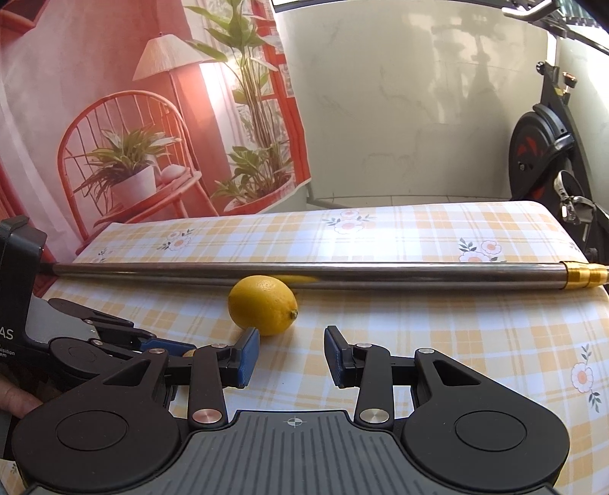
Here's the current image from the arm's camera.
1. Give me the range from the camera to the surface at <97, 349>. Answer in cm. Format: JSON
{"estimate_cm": 14.9}
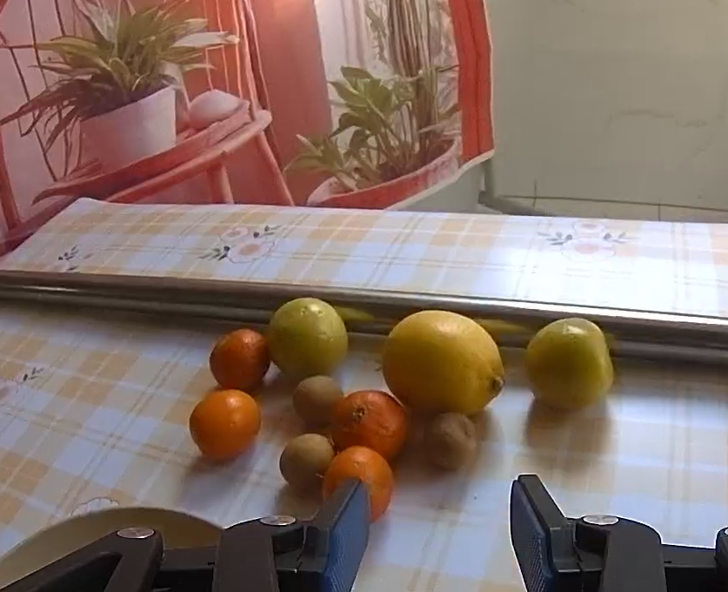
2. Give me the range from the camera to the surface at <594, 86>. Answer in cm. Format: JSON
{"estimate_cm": 129.5}
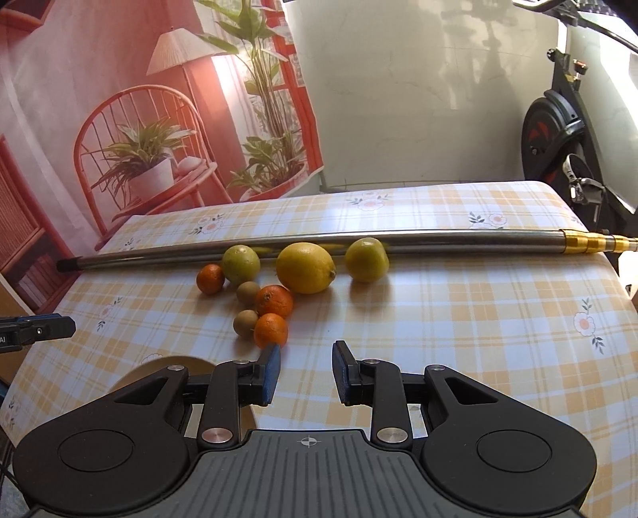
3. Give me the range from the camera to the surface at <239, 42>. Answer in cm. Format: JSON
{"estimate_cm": 74.0}
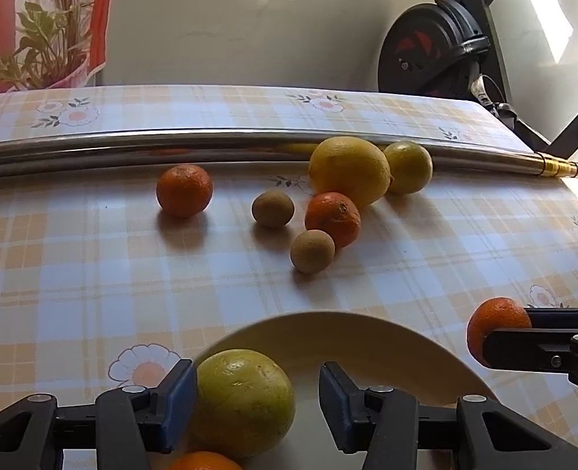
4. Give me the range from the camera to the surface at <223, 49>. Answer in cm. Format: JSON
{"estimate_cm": 136.0}
